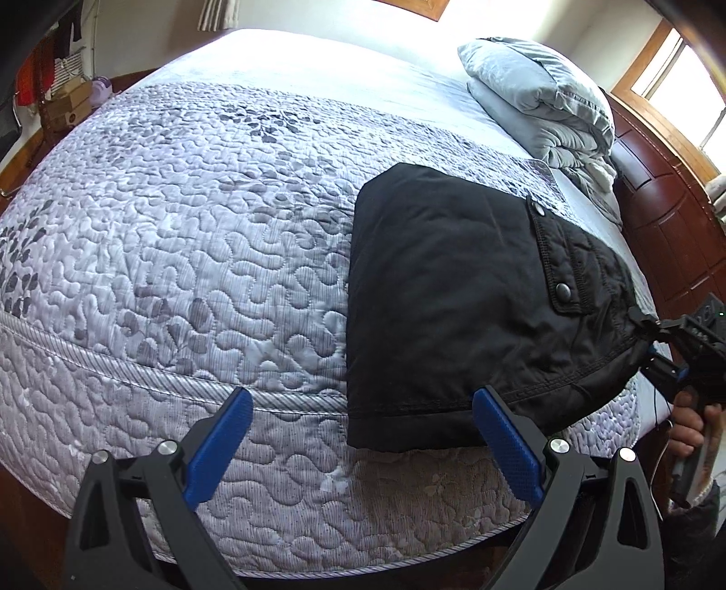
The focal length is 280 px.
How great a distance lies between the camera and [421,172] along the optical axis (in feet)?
0.720

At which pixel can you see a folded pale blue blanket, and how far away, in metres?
[539,100], 0.609 metres

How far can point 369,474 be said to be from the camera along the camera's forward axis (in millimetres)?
180

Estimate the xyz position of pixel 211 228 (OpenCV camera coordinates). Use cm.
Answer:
(-14.2, -7.5, 22.5)

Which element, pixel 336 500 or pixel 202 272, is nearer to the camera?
pixel 336 500

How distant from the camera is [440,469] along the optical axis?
19.7 cm

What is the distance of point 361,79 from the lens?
63.6 cm

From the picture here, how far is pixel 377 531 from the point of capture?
15.8cm

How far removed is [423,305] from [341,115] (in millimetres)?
482

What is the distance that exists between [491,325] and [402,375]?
6.5cm

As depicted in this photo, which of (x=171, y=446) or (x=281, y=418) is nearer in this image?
(x=171, y=446)

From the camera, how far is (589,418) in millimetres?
280

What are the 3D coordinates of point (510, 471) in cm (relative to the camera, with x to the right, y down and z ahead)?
(5.0, 5.6, 7.3)

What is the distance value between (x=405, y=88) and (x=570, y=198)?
64.0 centimetres

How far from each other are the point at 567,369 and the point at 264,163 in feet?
1.228

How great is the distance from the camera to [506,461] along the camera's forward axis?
77 millimetres

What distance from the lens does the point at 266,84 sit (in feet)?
1.518

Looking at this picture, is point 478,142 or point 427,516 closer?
point 427,516

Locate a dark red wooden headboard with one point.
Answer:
(657,199)
